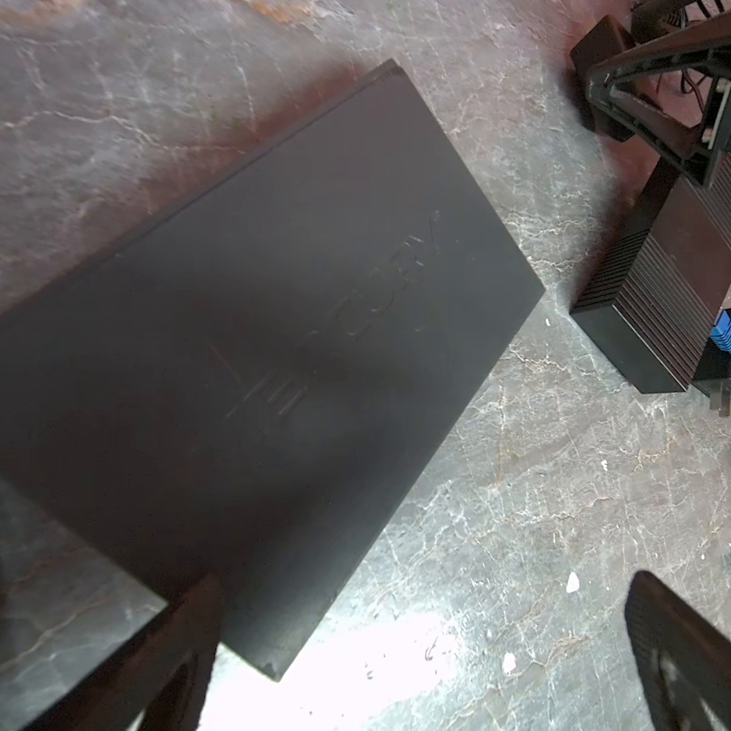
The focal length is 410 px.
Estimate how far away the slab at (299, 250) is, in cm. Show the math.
Actual span ≈ 16.1 cm
Edges: (84, 540), (418, 91)
Apparent span = √((418 - 84)² + (540 - 91)²) = 560 px
Depth = focal length × actual span / apparent span = 410 × 16.1 / 560 = 11.8 cm
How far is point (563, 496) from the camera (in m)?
0.206
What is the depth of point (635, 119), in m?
0.223
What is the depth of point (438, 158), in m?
0.155
